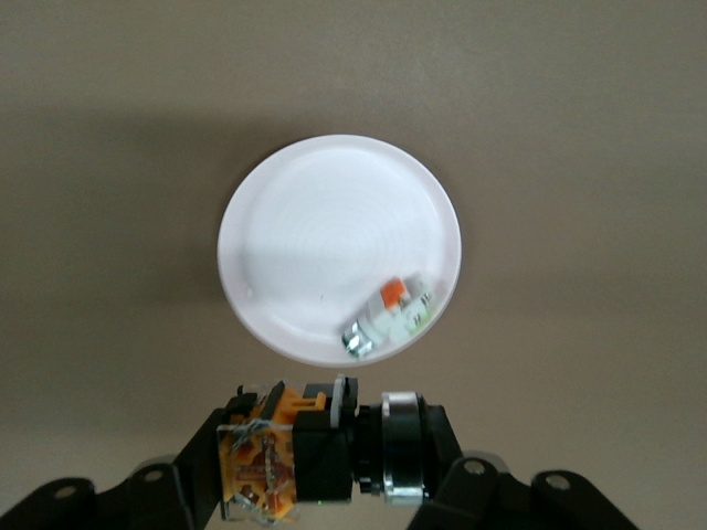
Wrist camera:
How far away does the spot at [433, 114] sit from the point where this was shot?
I'd estimate 0.311 m.
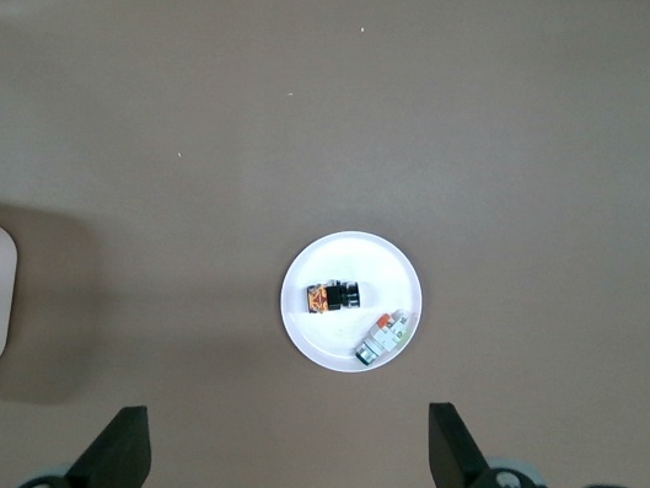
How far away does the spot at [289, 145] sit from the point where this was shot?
I'd estimate 0.630 m.
